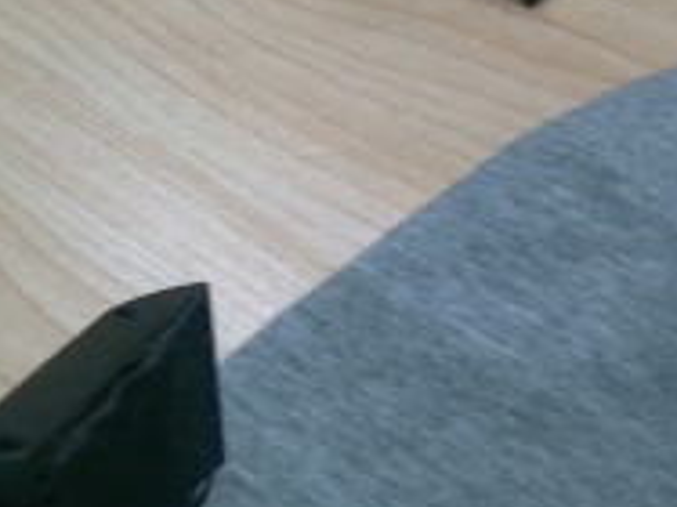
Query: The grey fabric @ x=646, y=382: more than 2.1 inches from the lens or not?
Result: Yes
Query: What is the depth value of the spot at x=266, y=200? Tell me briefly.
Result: Roughly 6.0 inches.
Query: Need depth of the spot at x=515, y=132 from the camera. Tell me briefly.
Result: Approximately 6.0 inches.
